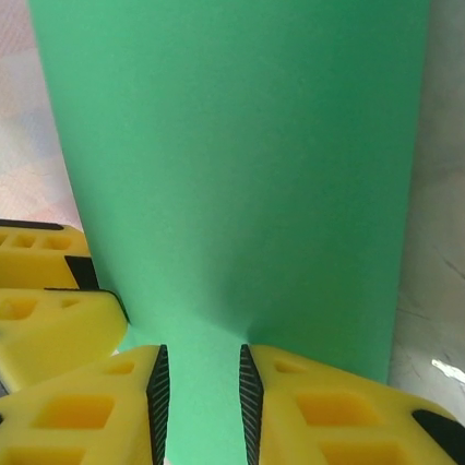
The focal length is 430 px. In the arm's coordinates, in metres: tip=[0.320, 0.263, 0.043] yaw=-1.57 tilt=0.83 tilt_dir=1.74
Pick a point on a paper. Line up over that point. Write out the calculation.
Paper: at (235, 127)
Going straight down, the gripper lands at: (246, 331)
Error right in the image ≈ -0.009 m
Error up in the image ≈ 0.047 m
Image right, in the arm's axes = (cos(yaw), sin(yaw)) = (cos(-1.57), sin(-1.57)) = (0.001, -1.000)
Image up, in the arm's axes = (-sin(yaw), cos(yaw)) = (1.000, 0.001)
Move = error right × image right + error up × image up = -0.009 × (0.001, -1.000) + 0.047 × (1.000, 0.001) = (0.047, 0.009) m
Target = tip + move = (0.320, 0.263) + (0.047, 0.009) = (0.367, 0.272) m
Length of the move = √(0.047² + 0.009²) = 0.048 m
Lined up before moving (within 0.02 m)? 0.048 ≥ 0.02, so no
